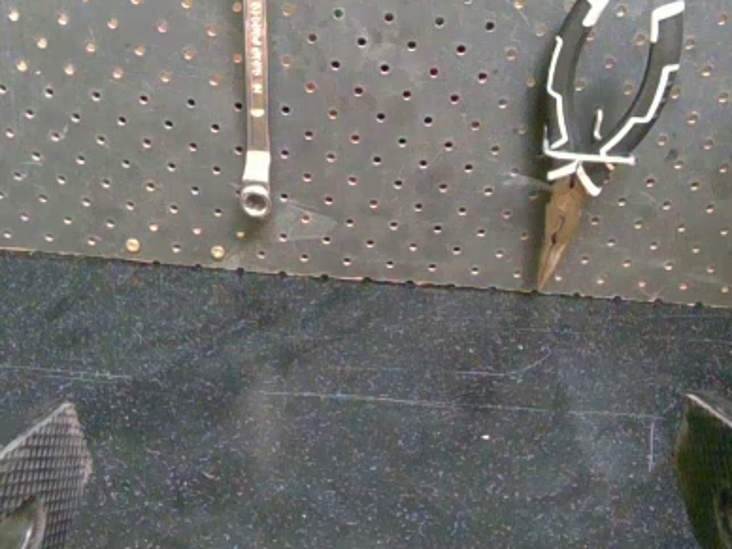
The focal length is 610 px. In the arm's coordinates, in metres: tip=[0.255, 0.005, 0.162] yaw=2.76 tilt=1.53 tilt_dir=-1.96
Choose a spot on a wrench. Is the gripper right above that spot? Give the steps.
Wrench: pixel (253, 40)
Where the gripper would land: below the picture
Offset right in the picture ≈ -0.072 m
Offset up in the picture ≈ 0.241 m
Picture right, in the arm's axes = (cos(yaw), sin(yaw)) = (cos(2.76), sin(2.76)) = (-0.928, 0.372)
Picture up, in the arm's axes = (-sin(yaw), cos(yaw)) = (-0.372, -0.928)
Move = offset right × picture right + offset up × picture up = -0.072 × (-0.928, 0.372) + 0.241 × (-0.372, -0.928) = (-0.023, -0.250) m
Goal = tip + move = (0.255, 0.005) + (-0.023, -0.250) = (0.232, -0.245) m
Length of the move = √((-0.023)² + (-0.250)²) = 0.251 m
Lined up (within 0.02 m)? 0.251 ≥ 0.02, so no
